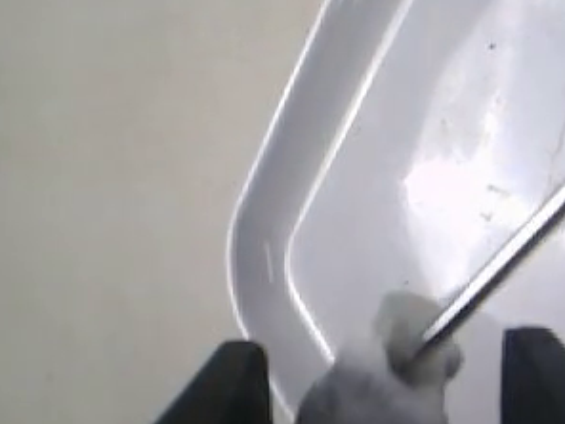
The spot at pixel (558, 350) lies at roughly 10.7 cm from the camera.
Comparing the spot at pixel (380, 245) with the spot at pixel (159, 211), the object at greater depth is the spot at pixel (159, 211).
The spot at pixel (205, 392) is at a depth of 10.3 cm.
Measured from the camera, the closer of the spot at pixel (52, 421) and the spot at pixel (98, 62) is the spot at pixel (98, 62).
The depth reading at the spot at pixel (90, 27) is 36.9 cm.
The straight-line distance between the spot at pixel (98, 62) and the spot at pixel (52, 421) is 17.0 cm.
